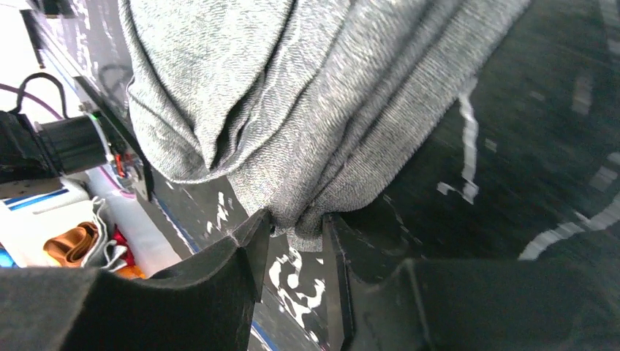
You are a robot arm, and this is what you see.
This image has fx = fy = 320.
What's the straight-line gap from fingertip to the cloth near (293,94)? No need to be exact. Say it as you would aloud. -> Six centimetres
